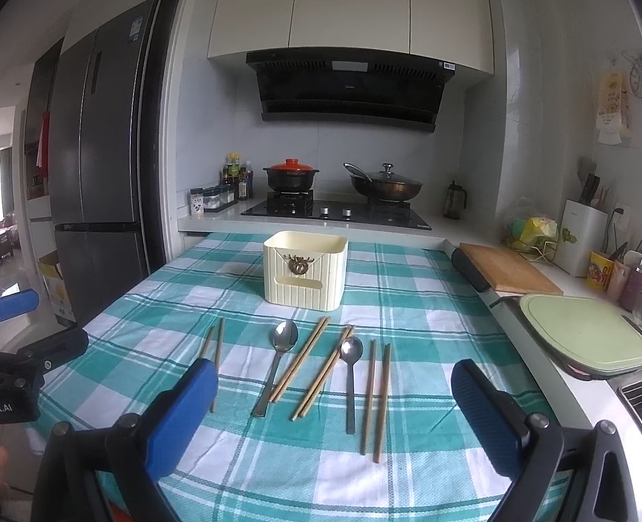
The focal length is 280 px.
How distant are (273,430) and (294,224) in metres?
0.772

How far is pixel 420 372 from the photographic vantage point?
401 millimetres

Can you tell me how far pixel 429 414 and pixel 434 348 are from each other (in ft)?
0.516

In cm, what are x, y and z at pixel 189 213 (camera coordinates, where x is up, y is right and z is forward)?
(20.6, -55.7, 110.3)

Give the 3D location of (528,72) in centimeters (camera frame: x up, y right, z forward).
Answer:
(79.4, 82.6, 72.2)

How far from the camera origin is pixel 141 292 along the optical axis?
58.9 centimetres

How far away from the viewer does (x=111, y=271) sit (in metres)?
1.108

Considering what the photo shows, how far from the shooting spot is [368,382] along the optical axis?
15.12 inches

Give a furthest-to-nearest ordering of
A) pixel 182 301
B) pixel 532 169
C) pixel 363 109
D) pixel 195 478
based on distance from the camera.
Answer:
1. pixel 363 109
2. pixel 532 169
3. pixel 182 301
4. pixel 195 478

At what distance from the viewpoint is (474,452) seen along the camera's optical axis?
249mm

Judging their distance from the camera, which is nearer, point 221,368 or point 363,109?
point 221,368

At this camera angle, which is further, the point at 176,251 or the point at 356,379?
the point at 176,251

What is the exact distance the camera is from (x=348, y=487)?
22.4cm

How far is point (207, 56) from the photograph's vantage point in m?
0.966

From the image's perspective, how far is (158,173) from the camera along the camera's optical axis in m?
0.909

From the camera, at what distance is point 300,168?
1.172 meters

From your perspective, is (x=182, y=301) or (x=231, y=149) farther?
(x=231, y=149)

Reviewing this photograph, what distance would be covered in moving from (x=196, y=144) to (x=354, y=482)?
50.77 inches

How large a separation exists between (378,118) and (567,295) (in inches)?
45.17

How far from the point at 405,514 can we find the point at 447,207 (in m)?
1.397

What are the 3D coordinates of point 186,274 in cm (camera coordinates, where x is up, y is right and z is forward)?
(-3.2, -36.1, 70.0)

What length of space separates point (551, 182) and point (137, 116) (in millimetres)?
1624

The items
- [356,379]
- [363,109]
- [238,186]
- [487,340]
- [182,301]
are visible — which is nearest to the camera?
[356,379]
